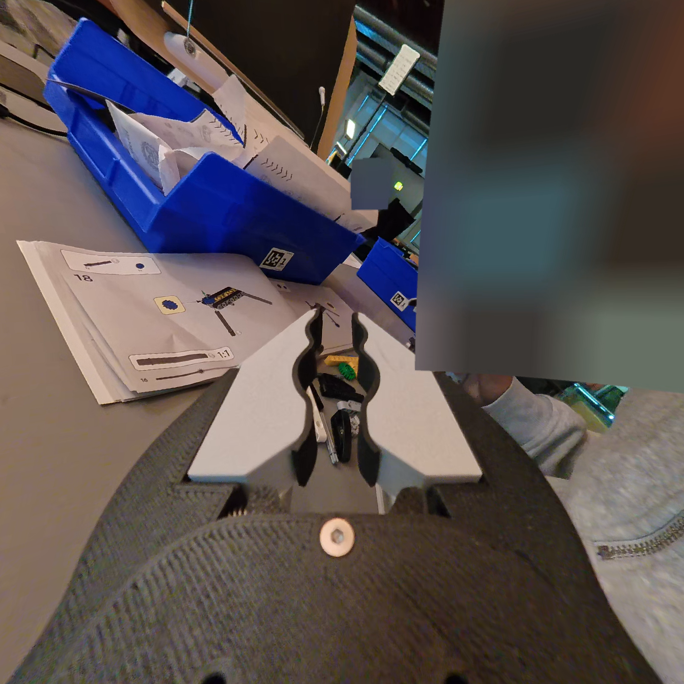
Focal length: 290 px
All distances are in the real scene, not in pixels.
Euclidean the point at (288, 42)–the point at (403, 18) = 6104 millimeters
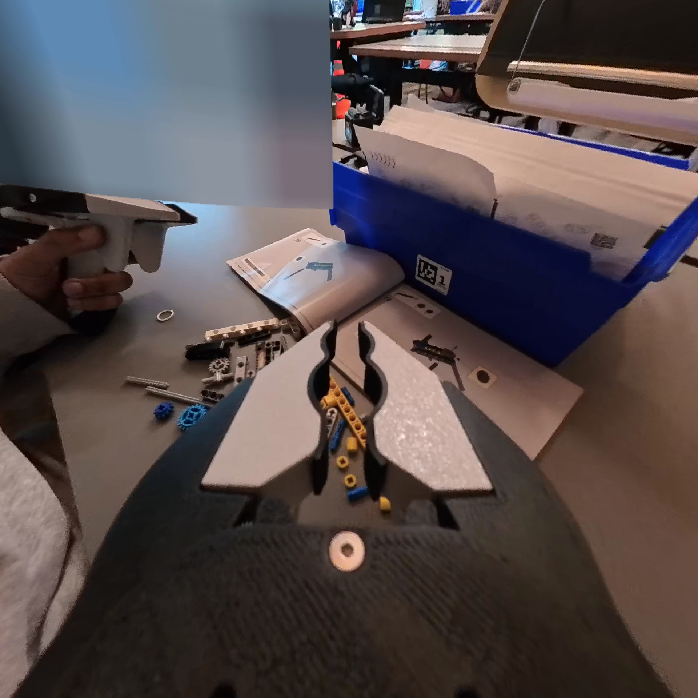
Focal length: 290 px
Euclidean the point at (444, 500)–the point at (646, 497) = 211 millimeters
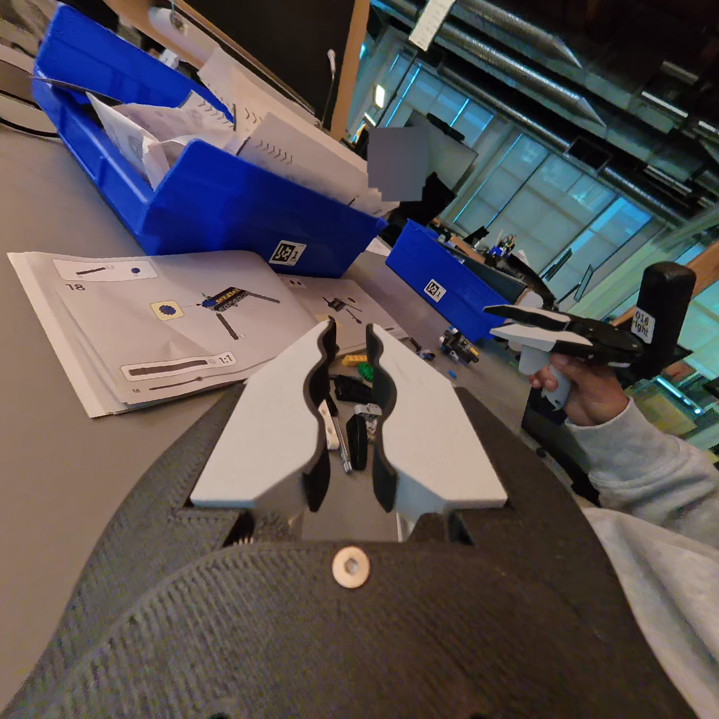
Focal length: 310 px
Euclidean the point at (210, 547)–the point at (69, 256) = 241 millimeters
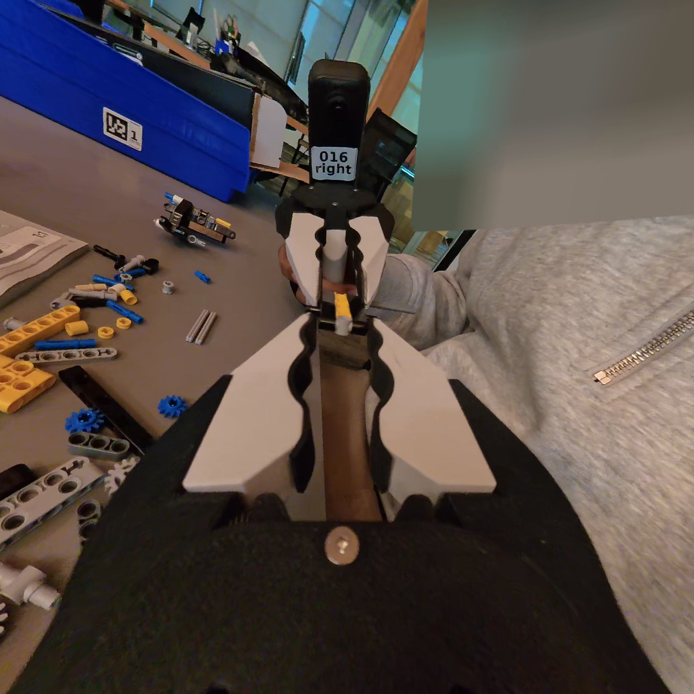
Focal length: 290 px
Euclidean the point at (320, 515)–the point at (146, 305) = 189 millimeters
